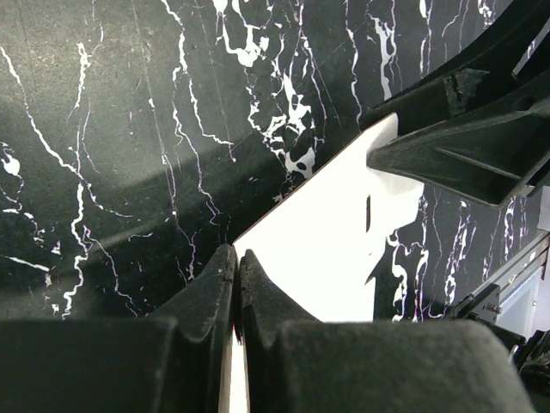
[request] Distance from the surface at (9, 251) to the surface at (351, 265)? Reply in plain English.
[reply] Measured point to point, the surface at (351, 265) and the surface at (9, 251) are 20.3 cm apart.
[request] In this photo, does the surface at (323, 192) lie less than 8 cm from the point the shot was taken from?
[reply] No
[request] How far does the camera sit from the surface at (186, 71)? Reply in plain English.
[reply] From the viewpoint of this photo, the surface at (186, 71) is 18.9 cm away.
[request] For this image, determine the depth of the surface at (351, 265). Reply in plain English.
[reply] Measured from the camera, the surface at (351, 265) is 26.3 cm away.
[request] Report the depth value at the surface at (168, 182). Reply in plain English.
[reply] From where the picture was taken, the surface at (168, 182) is about 19.5 cm away.
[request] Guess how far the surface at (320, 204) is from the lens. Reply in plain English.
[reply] The camera is separated from the surface at (320, 204) by 20.9 cm.
